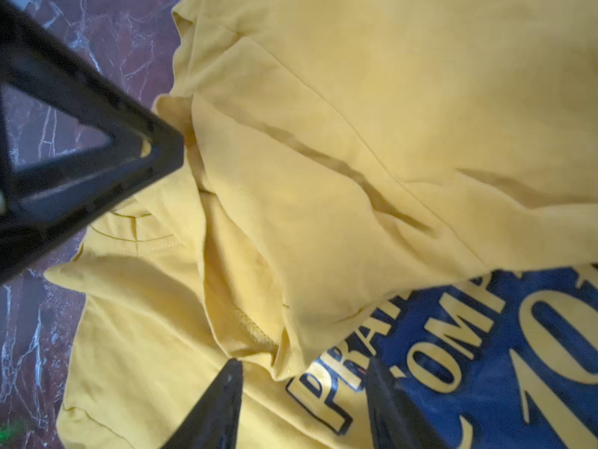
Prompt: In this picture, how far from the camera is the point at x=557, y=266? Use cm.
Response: Maybe 9.2 centimeters.

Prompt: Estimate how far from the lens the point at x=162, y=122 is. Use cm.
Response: The depth is 10.6 centimeters.

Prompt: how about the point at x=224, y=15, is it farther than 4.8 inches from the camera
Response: yes

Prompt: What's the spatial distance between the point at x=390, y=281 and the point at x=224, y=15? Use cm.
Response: ~17.2 centimeters

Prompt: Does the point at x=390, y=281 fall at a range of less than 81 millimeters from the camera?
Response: no

